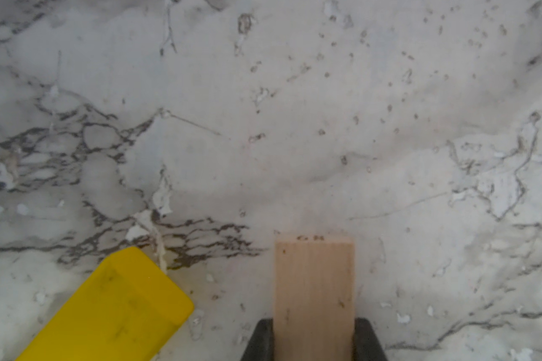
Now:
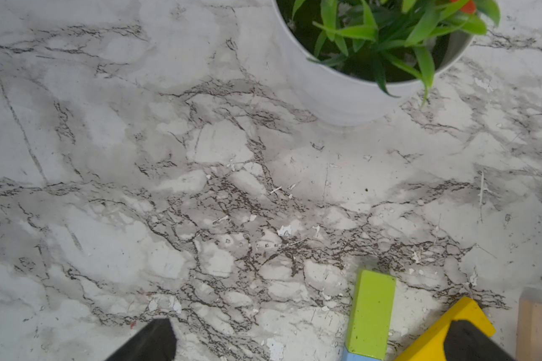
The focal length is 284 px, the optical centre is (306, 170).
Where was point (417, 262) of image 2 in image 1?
[10, 187]
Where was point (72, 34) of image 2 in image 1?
out of view
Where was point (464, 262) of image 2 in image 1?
[133, 163]
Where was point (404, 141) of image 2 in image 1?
out of view
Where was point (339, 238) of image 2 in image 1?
out of view
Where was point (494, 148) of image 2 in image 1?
out of view
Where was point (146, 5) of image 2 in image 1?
out of view
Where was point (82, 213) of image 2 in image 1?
out of view
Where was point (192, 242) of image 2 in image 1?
out of view
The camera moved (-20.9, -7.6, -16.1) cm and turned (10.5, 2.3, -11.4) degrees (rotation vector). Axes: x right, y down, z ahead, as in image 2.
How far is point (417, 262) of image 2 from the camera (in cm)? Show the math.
Same point in image 1: (10, 187)
Lens distortion: small, but non-square pixels can throw off triangulation
Estimated depth ≈ 25.6 cm
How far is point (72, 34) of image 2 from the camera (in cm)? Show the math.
Same point in image 1: out of view, so can't triangulate
Estimated depth ≈ 26.9 cm
